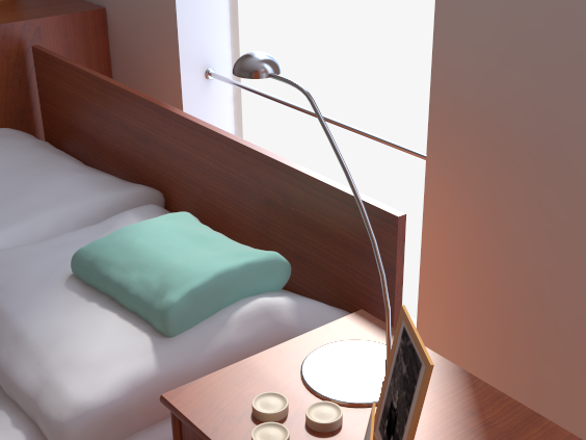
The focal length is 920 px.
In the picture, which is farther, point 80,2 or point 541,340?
point 80,2

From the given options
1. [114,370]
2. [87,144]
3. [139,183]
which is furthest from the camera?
[87,144]

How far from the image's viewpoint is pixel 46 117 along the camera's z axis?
257 centimetres

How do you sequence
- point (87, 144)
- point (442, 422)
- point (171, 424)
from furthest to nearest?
point (87, 144) → point (171, 424) → point (442, 422)

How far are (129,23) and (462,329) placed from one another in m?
1.33

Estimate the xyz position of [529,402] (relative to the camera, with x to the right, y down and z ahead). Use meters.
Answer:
(0.44, 0.34, 1.71)

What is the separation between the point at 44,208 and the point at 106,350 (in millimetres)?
627

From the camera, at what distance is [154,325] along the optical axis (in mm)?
1468

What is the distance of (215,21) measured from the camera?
95.8 inches

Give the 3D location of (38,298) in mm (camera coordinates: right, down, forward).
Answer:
(-440, 135, 1594)

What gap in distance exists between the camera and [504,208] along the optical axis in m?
1.64

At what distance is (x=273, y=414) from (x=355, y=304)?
463 millimetres

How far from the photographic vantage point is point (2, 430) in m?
1.37

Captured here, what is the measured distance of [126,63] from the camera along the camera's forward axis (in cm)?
265

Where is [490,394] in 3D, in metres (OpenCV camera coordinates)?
(0.27, 0.24, 1.27)

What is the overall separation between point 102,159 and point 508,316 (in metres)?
1.14

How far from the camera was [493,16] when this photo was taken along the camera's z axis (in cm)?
155

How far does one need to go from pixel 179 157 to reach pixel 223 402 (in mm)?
863

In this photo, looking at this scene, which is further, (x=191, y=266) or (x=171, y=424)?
(x=191, y=266)

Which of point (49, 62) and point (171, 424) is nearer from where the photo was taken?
point (171, 424)

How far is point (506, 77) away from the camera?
1557 mm

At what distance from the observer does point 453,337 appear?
184 centimetres

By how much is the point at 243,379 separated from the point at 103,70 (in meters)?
1.63
